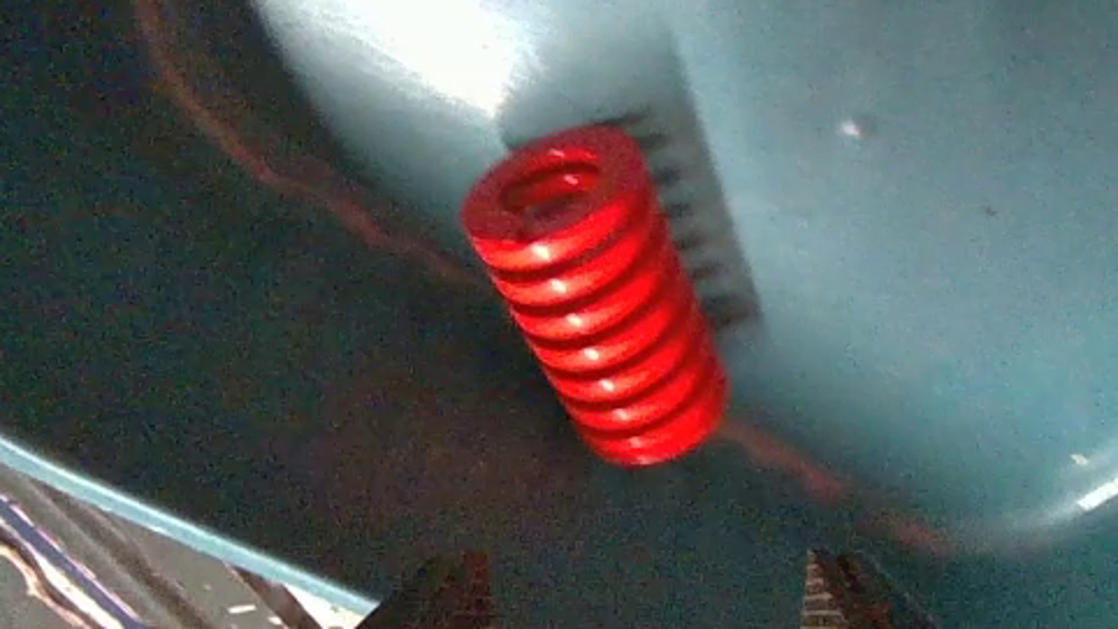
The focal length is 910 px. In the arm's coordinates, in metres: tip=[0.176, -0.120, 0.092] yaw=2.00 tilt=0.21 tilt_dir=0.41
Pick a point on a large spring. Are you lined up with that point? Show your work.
Large spring: at (567, 226)
Spot straight below the gripper: (646, 287)
Error right in the picture ≈ -0.011 m
Error up in the picture ≈ 0.012 m
Picture right, in the arm's axes = (cos(yaw), sin(yaw)) = (cos(2.00), sin(2.00)) = (-0.416, 0.909)
Picture up, in the arm's axes = (-sin(yaw), cos(yaw)) = (-0.909, -0.416)
Move = error right * picture right + error up * picture up = -0.011 * (-0.416, 0.909) + 0.012 * (-0.909, -0.416) = (-0.006, -0.015) m
New position = tip + move = (0.176, -0.120) + (-0.006, -0.015) = (0.170, -0.135) m
Distance to move = sqrt((-0.006)^2 + (-0.015)^2) = 0.016 m
Lined up (within 0.02 m)? 0.016 < 0.02, so yes
